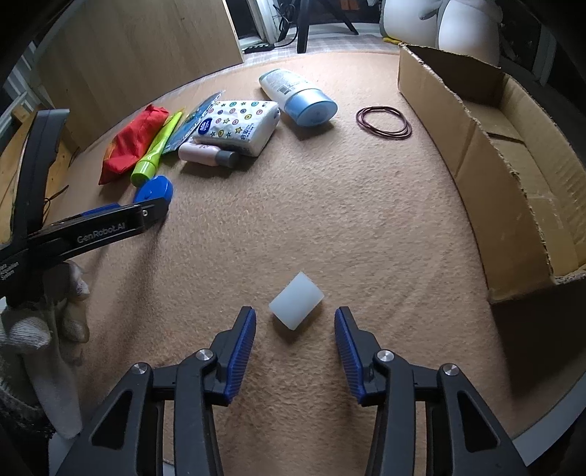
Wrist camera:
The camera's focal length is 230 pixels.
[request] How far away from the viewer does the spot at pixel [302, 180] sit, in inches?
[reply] 6.7
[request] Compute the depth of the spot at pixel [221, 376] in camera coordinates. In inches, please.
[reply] 2.7
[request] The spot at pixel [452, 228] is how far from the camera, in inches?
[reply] 5.2
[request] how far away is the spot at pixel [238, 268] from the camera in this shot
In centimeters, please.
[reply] 15.3
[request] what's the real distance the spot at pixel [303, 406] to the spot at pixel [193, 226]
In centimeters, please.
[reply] 15.8
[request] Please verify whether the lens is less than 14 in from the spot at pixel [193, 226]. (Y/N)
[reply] Y
